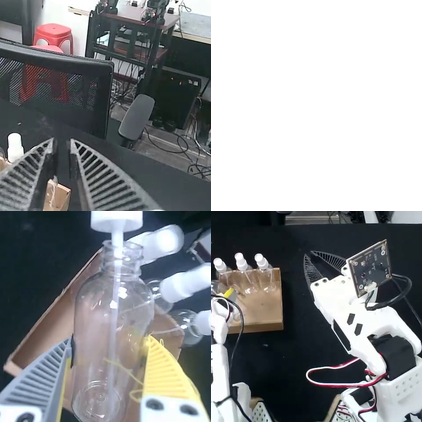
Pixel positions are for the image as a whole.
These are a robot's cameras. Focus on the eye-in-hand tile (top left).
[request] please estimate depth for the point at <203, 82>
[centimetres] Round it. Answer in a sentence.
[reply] The range from the camera to the point at <203, 82> is 162 cm.
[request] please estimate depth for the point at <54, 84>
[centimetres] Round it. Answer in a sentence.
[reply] The range from the camera to the point at <54, 84> is 49 cm.
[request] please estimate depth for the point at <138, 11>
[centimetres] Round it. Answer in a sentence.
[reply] The range from the camera to the point at <138, 11> is 120 cm.
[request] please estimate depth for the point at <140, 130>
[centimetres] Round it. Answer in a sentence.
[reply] The range from the camera to the point at <140, 130> is 70 cm.
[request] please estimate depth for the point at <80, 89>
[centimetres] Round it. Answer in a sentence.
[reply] The range from the camera to the point at <80, 89> is 48 cm.
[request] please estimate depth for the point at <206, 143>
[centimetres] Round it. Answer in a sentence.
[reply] The range from the camera to the point at <206, 143> is 153 cm.
